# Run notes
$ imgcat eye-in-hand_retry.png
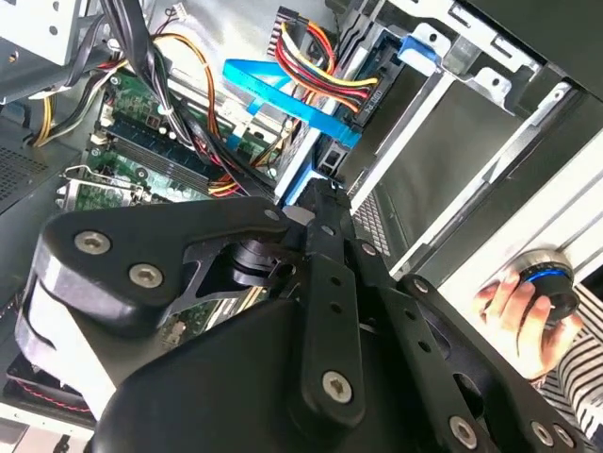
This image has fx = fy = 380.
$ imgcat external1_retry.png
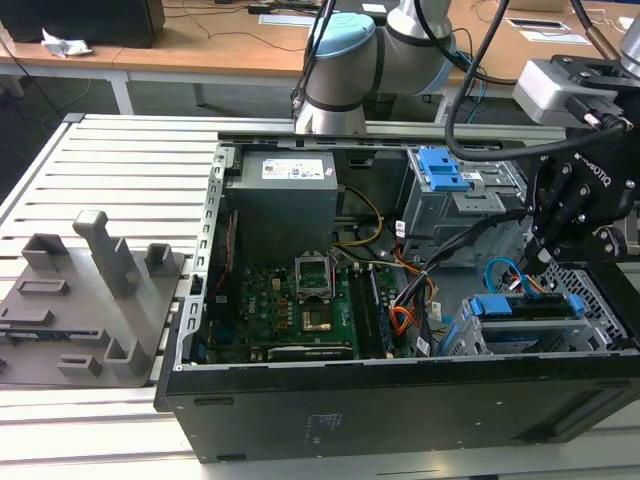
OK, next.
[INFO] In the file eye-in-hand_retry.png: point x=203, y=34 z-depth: 301 mm
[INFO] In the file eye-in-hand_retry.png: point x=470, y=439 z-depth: 65 mm
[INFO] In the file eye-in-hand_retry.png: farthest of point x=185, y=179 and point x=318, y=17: point x=185, y=179
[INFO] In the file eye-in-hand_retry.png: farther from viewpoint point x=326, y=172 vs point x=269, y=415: point x=326, y=172
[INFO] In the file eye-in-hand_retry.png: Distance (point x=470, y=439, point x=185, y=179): 323 mm
